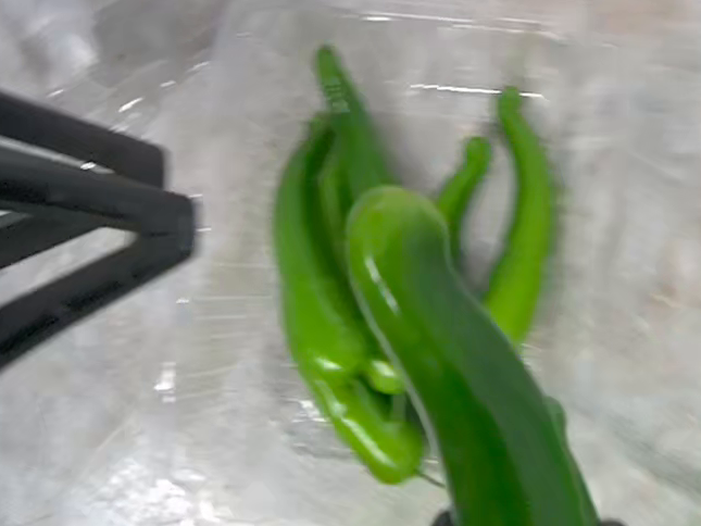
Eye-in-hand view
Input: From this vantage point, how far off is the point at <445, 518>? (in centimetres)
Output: About 9.1 cm.
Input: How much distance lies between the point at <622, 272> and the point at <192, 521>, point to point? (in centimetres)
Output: About 18.6 cm.
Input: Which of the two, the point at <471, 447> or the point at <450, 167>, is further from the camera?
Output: The point at <450, 167>.
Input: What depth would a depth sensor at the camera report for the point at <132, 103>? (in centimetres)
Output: About 33.9 cm.
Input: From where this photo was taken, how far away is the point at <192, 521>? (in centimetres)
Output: About 32.2 cm.
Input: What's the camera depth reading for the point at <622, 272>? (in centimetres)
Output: About 27.1 cm.
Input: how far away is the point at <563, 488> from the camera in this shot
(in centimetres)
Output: About 7.8 cm.
